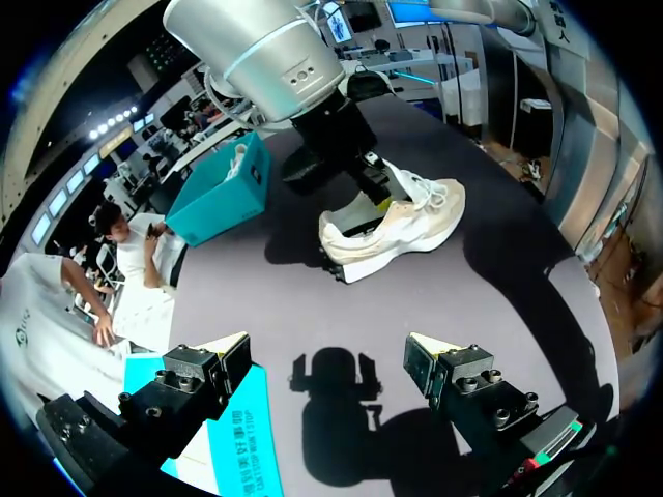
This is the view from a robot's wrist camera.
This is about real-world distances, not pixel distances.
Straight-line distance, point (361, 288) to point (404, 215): 14.1 cm.
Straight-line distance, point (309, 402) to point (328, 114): 37.5 cm.
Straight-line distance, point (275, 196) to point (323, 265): 31.6 cm.
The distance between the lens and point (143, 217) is 112.8 cm.
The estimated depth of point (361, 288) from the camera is 36.4 cm.
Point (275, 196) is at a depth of 61.8 cm.
